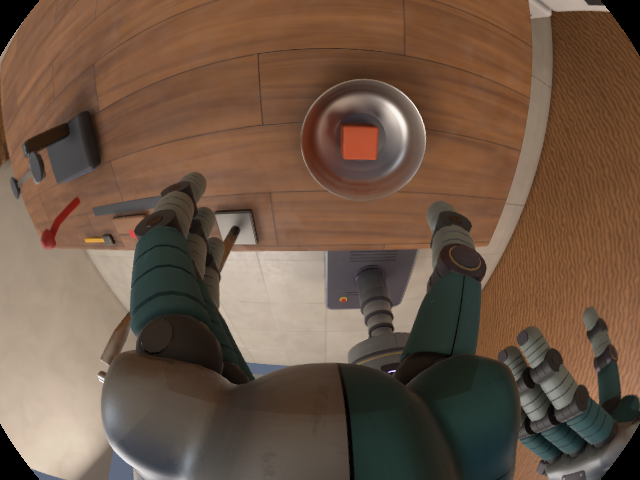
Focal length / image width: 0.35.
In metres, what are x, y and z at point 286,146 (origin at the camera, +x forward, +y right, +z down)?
(0.335, -0.054, -0.151)

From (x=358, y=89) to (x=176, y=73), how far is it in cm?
30.1

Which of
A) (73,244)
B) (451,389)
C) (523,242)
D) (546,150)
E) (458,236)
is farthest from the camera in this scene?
(523,242)

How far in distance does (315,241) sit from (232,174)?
0.679 ft

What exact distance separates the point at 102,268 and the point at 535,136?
432.7 centimetres

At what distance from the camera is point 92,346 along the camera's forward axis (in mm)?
1419

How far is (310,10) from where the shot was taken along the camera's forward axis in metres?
0.20

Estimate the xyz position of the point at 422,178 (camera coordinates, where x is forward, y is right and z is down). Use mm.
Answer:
(363, 186, -111)

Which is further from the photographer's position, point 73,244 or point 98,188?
point 73,244

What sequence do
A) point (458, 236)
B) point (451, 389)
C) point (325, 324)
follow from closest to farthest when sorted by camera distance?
1. point (451, 389)
2. point (458, 236)
3. point (325, 324)

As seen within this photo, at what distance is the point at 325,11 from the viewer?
201 millimetres

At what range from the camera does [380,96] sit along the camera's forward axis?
10.49 inches

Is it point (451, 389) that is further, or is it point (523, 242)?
point (523, 242)

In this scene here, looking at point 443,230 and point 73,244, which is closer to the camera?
point 443,230

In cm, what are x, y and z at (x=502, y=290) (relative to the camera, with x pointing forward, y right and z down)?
(153.1, 168.4, 46.6)

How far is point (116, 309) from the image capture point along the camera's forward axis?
198.1cm

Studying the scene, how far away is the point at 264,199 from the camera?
0.39m

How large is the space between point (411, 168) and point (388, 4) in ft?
0.90

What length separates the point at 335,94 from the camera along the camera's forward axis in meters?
0.26

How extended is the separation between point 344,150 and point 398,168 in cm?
9.9

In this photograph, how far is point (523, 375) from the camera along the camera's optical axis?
0.12 metres

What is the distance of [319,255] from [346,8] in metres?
1.42

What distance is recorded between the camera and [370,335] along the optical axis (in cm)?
99.5
